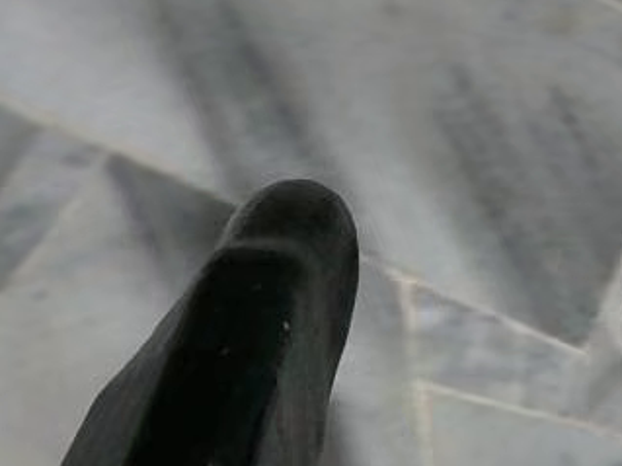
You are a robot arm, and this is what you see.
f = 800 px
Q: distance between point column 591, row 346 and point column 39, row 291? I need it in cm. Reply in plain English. Going straight from point column 591, row 346 to point column 39, row 291 covers 45.7 cm.
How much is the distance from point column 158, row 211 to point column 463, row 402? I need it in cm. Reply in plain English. A string stretched from point column 158, row 211 to point column 463, row 402 would measure 29.6 cm.
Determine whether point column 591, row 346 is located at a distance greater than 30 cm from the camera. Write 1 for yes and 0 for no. 1
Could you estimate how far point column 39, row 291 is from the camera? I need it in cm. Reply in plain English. Seen from the camera, point column 39, row 291 lies at a depth of 66.1 cm.
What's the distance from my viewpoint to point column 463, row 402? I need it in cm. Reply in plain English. The photo places point column 463, row 402 at a depth of 66.5 cm.
